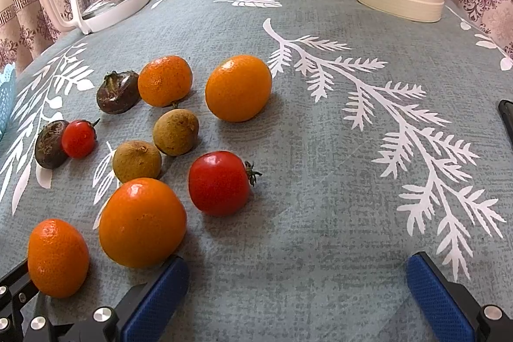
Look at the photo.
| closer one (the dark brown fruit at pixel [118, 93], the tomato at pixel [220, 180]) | The tomato |
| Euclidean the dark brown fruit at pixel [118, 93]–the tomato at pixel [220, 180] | 13.1 centimetres |
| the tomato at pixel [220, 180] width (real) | 2.9 centimetres |
